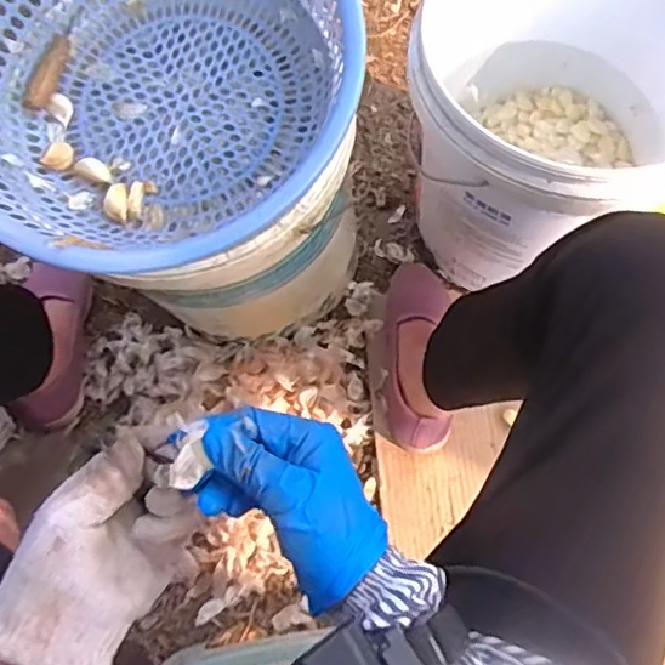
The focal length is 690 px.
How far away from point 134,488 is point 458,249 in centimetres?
48.7

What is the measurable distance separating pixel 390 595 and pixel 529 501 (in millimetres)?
99

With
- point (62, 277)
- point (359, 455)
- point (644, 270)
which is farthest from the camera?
point (62, 277)

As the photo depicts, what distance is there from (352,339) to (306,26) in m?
0.395

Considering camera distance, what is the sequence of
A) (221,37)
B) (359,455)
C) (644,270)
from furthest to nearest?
(359,455) > (221,37) > (644,270)

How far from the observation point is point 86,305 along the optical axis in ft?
2.902

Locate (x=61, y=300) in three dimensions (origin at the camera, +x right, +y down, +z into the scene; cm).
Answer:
(-31.9, -4.4, 84.9)

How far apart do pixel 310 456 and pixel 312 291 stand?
420 mm

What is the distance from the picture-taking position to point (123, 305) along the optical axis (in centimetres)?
91.9

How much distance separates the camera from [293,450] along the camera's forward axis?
406mm

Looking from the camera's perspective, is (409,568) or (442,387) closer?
(409,568)

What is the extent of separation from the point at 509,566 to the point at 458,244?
439 mm

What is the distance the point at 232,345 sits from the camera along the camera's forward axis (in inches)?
33.38

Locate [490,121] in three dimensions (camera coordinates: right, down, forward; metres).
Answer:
(0.210, -0.279, 0.861)

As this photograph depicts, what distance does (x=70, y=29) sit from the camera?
625 millimetres

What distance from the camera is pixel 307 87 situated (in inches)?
23.97

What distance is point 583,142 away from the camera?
2.625ft

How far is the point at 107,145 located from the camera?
619mm

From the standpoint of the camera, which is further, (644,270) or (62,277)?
(62,277)

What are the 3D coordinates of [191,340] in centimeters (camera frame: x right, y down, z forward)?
(-16.9, 0.4, 86.3)

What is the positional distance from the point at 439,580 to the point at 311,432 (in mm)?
103

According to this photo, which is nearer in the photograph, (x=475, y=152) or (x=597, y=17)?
(x=475, y=152)

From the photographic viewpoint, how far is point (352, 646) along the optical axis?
1.113 ft
